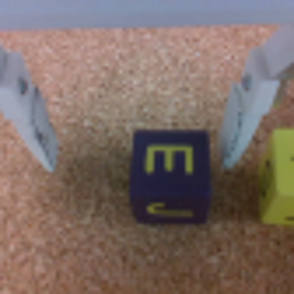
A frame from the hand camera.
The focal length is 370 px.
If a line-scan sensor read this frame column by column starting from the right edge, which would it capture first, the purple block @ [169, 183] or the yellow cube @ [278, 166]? the yellow cube
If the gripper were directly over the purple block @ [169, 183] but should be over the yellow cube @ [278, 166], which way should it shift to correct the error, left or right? right
